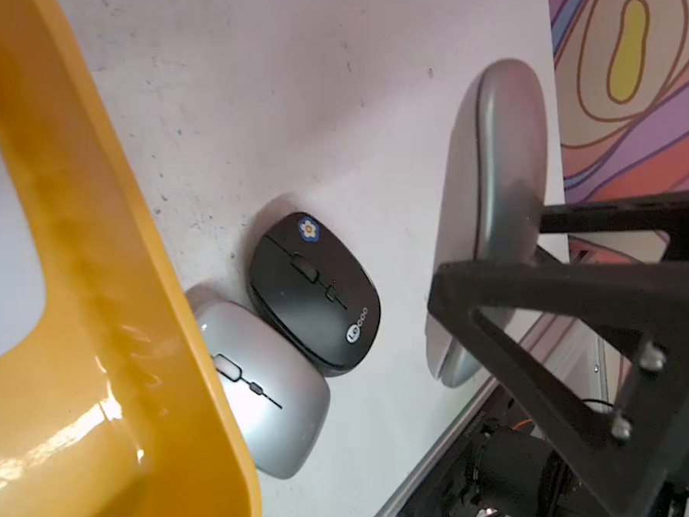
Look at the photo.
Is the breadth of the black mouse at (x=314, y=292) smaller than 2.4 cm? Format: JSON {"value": false}
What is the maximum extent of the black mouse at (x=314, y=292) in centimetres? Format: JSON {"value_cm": 8}
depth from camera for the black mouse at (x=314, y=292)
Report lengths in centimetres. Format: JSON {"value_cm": 26}
